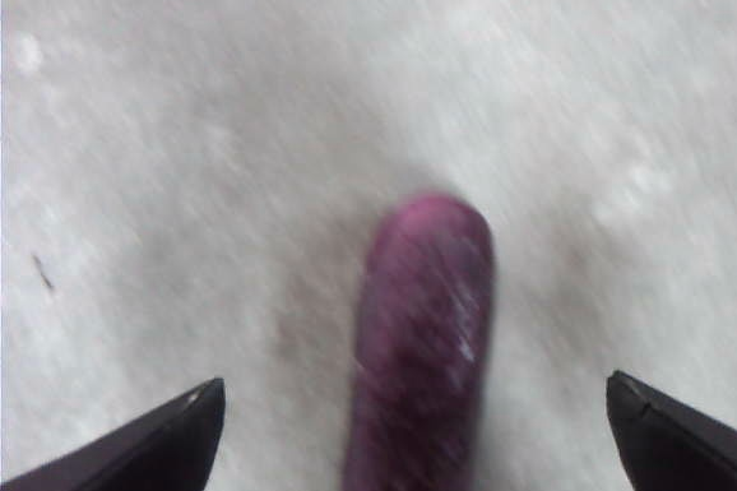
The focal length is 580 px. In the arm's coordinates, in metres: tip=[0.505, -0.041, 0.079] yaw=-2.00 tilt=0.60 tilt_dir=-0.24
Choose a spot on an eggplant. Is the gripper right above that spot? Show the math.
Eggplant: pixel (418, 376)
Spot straight below the gripper: (431, 396)
Gap right in the image: about -0.003 m
Gap up in the image: about 0.005 m
Image right, in the arm's axes = (cos(yaw), sin(yaw)) = (cos(-2.00), sin(-2.00)) = (-0.416, -0.909)
Image up, in the arm's axes = (-sin(yaw), cos(yaw)) = (0.909, -0.416)
Move = gap right * image right + gap up * image up = -0.003 * (-0.416, -0.909) + 0.005 * (0.909, -0.416) = (0.006, 0.001) m
Goal = tip + move = (0.505, -0.041) + (0.006, 0.001) = (0.511, -0.040) m
Distance to move = sqrt(0.006^2 + 0.001^2) = 0.006 m
Lined up (within 0.02 m)? 0.006 < 0.02, so yes
